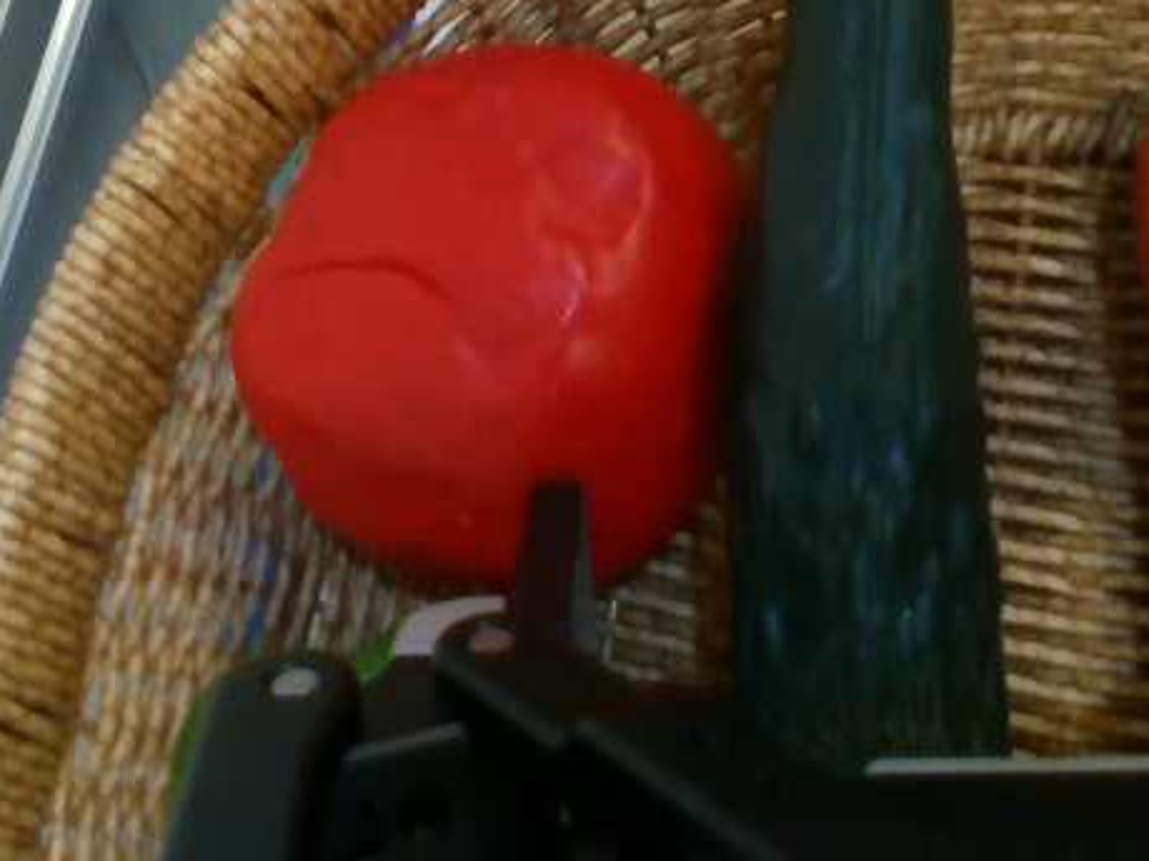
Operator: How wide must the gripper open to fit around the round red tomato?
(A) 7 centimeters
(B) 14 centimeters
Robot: (A) 7 centimeters
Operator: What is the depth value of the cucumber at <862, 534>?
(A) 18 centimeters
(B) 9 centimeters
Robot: (A) 18 centimeters
